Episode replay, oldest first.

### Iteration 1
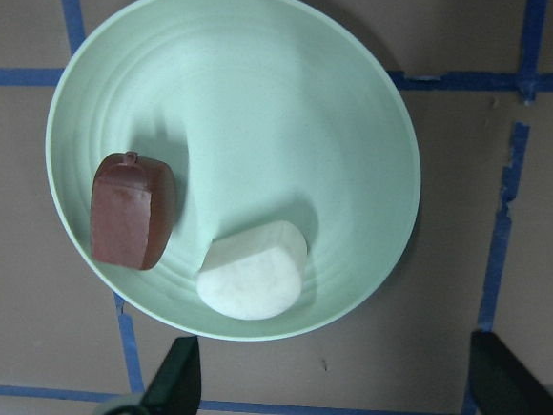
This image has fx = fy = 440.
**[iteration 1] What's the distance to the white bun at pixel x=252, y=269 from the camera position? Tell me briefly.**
The white bun at pixel x=252, y=269 sits about 23.2 cm away.

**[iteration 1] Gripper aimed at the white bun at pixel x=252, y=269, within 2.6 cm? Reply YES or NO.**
NO


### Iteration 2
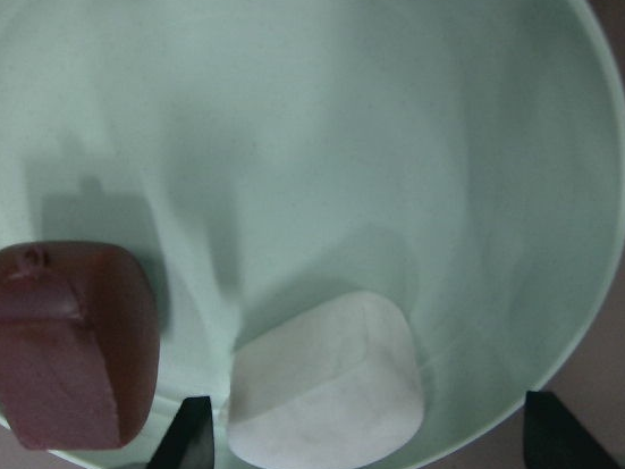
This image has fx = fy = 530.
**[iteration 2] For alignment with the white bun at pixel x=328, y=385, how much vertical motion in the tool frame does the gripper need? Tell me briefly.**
Looks like 1.5 cm up.

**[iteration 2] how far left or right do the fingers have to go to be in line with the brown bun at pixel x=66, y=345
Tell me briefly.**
7.4 cm to the left, approximately.

